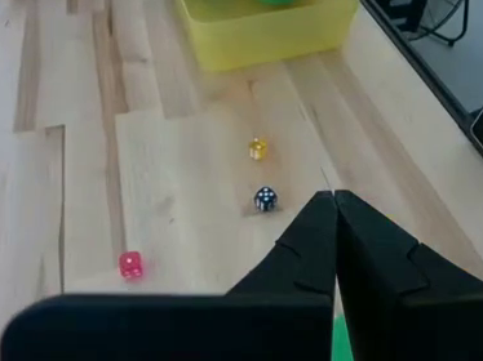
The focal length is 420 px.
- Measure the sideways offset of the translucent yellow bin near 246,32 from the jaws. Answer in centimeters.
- 6.2 centimeters left
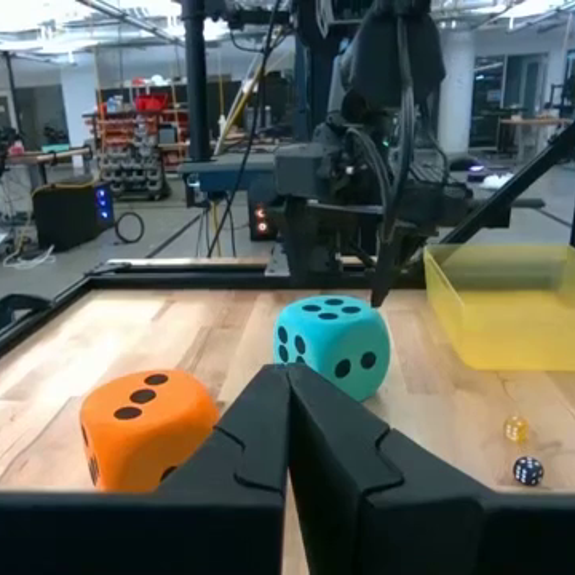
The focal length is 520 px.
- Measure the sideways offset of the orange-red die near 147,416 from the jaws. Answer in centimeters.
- 6.7 centimeters left
